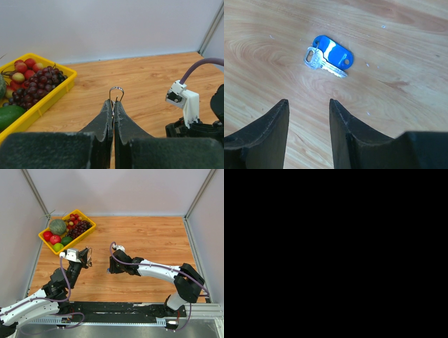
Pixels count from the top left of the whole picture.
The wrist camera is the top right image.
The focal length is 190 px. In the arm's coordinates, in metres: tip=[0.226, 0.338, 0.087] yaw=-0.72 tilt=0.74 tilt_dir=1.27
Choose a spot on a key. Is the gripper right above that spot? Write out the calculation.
Key: pixel (320, 63)
Where the gripper would land: (327, 84)
Offset right in the image: about -0.008 m
Offset up in the image: about 0.024 m
Image right, in the arm's axes = (cos(yaw), sin(yaw)) = (cos(-0.72), sin(-0.72)) = (0.752, -0.659)
Image up, in the arm's axes = (-sin(yaw), cos(yaw)) = (0.659, 0.752)
Move = offset right * image right + offset up * image up = -0.008 * (0.752, -0.659) + 0.024 * (0.659, 0.752) = (0.010, 0.023) m
New position = tip + move = (0.226, 0.338) + (0.010, 0.023) = (0.236, 0.361) m
Length of the move = sqrt(0.010^2 + 0.023^2) = 0.025 m
Lined up (within 0.02 m)? 0.025 >= 0.02, so no
